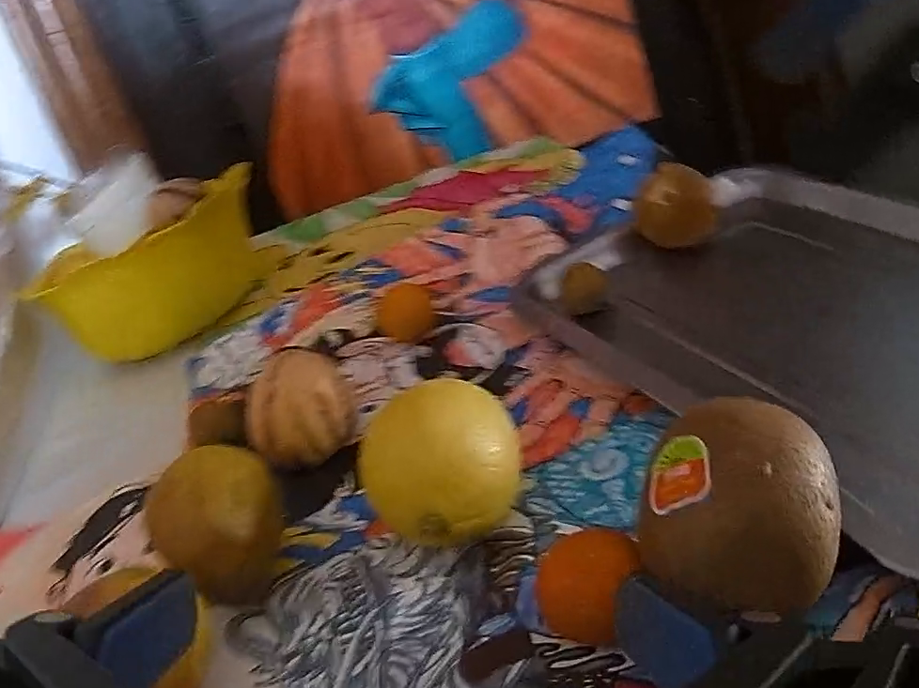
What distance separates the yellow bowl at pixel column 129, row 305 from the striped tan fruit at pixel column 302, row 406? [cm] roughly 25.9cm
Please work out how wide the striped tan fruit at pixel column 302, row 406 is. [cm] roughly 4.8cm
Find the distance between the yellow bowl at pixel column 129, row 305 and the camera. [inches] roughly 19.3in
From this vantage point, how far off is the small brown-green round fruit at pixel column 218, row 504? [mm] roughly 240mm
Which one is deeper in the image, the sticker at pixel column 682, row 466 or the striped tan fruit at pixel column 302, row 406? the striped tan fruit
